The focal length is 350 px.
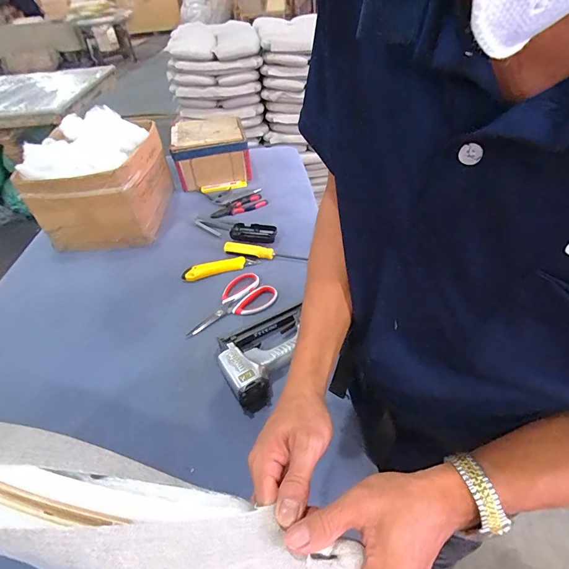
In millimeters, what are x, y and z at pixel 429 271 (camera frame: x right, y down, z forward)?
(106, -10, 253)

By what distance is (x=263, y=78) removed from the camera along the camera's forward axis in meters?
1.688

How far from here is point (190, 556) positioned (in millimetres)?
230

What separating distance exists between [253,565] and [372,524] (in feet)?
0.287

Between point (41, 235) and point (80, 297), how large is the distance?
0.306 meters

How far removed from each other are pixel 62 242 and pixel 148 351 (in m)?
0.416

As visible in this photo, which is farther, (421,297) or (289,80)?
(289,80)

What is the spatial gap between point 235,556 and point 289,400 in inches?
4.86

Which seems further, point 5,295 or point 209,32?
point 209,32

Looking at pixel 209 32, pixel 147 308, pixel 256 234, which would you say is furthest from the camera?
pixel 209 32

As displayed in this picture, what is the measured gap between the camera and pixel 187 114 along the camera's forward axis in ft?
5.811

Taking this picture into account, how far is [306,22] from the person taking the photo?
1949mm

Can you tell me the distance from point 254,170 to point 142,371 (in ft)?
2.326

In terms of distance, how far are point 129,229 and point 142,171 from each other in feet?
0.456

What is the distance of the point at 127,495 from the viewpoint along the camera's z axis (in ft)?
0.875

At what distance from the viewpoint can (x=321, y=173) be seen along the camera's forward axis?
1.948 meters

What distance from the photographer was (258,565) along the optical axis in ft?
0.770

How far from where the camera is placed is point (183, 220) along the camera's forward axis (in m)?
0.921

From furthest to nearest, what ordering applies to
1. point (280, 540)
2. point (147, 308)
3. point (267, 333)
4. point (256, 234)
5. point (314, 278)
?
point (256, 234)
point (147, 308)
point (267, 333)
point (314, 278)
point (280, 540)

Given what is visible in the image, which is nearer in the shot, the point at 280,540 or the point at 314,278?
the point at 280,540

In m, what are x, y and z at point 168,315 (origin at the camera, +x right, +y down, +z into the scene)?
(-0.228, 0.061, 0.681)

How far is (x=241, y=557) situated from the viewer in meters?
0.236

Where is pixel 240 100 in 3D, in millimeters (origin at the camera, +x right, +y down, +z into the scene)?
(-216, -895, 1687)
